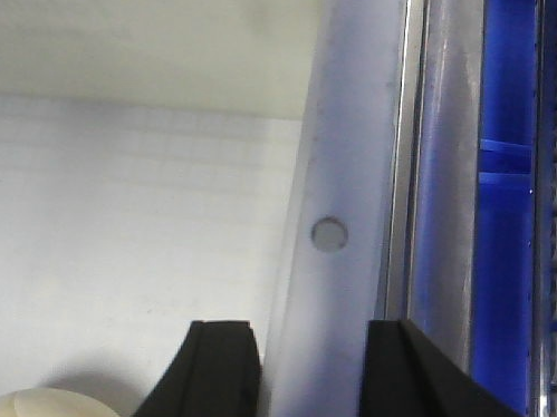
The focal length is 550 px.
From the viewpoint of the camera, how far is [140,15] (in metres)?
0.23

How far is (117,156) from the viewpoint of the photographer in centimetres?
35.0

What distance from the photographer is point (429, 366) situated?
0.09 meters

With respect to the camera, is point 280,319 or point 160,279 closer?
point 280,319

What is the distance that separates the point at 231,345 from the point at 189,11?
0.519 feet

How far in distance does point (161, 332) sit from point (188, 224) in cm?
6.3

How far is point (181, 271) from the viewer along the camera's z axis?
0.32 m

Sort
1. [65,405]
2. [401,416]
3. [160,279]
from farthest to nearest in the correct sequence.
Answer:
[160,279]
[65,405]
[401,416]

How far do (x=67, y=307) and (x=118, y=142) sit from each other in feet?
0.34

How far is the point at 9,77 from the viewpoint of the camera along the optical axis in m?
0.34

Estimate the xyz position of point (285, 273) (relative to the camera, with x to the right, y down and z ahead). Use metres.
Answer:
(0.001, 0.012, 0.098)

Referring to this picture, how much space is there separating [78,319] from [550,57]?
0.35m

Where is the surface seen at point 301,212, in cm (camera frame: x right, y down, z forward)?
(0.4, 0.1, 9.9)

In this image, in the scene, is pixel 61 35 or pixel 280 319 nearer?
pixel 280 319

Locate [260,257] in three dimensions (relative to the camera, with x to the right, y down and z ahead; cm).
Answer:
(-1.0, 2.8, 31.6)

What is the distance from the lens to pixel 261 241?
0.32 meters

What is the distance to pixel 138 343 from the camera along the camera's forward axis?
1.022 feet

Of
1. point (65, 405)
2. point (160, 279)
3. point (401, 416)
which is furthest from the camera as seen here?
point (160, 279)

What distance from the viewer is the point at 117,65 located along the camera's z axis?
0.30 m

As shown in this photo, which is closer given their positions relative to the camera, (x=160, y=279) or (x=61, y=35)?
(x=61, y=35)

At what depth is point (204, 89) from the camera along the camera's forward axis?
315 mm

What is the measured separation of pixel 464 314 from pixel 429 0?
0.653 feet

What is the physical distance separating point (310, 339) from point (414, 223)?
23.0 cm
